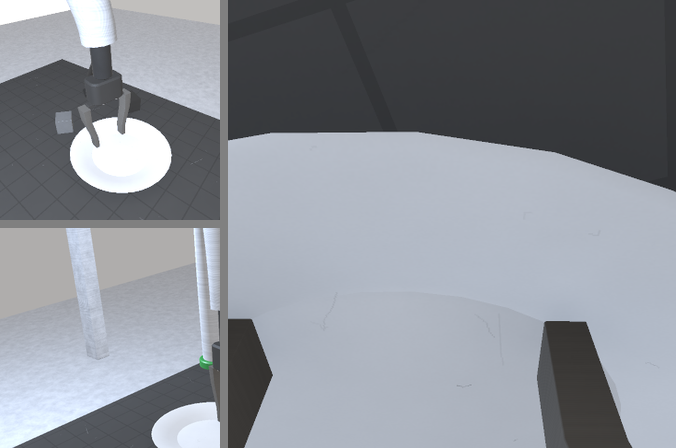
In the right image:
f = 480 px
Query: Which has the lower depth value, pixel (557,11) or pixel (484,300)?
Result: Pixel (557,11).
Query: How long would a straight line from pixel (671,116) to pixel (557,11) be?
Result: 3.0 centimeters.
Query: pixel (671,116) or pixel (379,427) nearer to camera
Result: Pixel (671,116).
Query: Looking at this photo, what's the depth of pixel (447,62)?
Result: 8.3 centimeters.
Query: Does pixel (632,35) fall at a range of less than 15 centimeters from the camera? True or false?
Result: True.
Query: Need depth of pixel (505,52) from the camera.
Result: 8.2 centimeters.
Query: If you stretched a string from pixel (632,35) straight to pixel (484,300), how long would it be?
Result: 6.4 centimeters.
